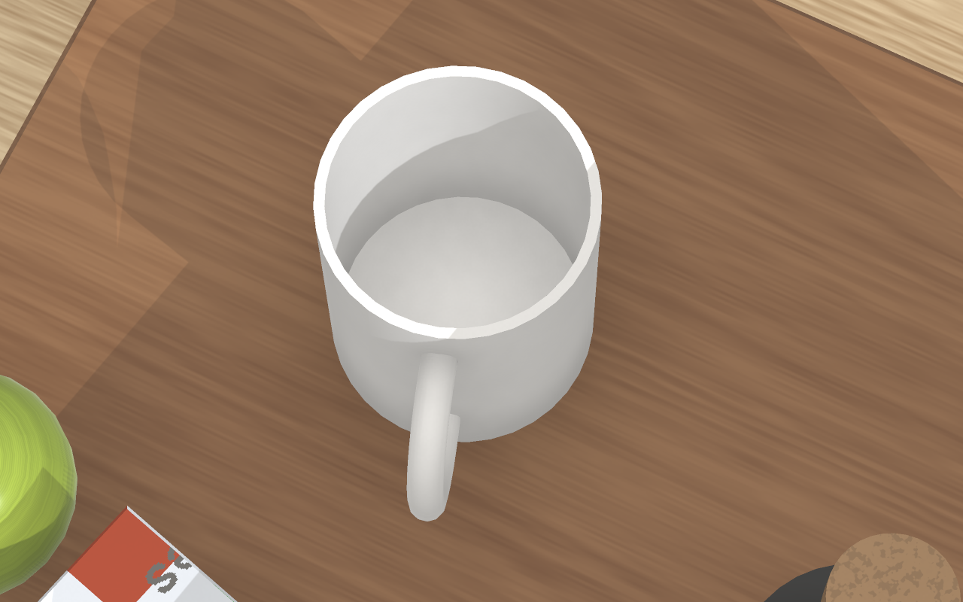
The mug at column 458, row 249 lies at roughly 1072 millimeters from the camera.
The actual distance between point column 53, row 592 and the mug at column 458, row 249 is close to 182 millimeters.
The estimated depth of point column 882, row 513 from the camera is 1051 millimeters.
